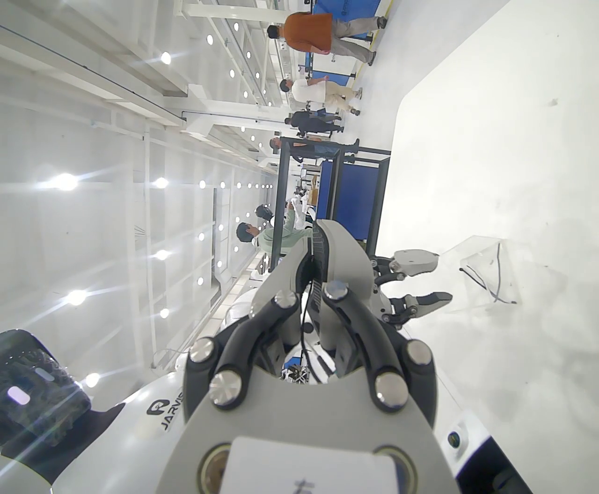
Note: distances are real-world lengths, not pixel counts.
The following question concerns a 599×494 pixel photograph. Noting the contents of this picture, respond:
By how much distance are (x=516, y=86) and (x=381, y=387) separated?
0.42m

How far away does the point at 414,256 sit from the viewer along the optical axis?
0.25 meters

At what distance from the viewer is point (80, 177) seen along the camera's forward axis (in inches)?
121.07

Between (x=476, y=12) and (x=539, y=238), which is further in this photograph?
(x=476, y=12)

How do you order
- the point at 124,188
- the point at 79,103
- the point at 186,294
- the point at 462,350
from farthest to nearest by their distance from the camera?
the point at 186,294 > the point at 124,188 > the point at 79,103 > the point at 462,350

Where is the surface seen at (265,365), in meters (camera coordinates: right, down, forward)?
(-0.014, 0.044, 0.074)

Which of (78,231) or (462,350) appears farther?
(78,231)

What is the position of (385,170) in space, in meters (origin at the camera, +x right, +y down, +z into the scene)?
(0.532, -0.441, 1.537)

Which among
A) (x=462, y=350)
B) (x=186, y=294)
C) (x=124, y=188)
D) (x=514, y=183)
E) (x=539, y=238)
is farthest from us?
(x=186, y=294)

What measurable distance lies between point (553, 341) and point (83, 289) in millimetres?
4841

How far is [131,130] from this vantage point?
377.8cm

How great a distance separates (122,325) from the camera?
3.79 metres

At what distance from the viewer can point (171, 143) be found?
4.62 metres

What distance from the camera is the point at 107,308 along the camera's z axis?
3.54 m

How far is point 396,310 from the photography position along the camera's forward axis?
0.27 metres

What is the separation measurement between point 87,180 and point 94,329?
2389mm

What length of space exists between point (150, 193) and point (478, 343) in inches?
205.43

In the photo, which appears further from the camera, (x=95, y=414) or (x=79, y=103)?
(x=79, y=103)

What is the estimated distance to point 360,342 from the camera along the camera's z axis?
72mm

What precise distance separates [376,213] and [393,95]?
5.981ft

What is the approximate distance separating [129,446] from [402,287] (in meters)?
0.60

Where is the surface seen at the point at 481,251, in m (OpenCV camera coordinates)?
(0.261, 0.024, 0.334)

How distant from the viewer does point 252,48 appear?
5.74 meters
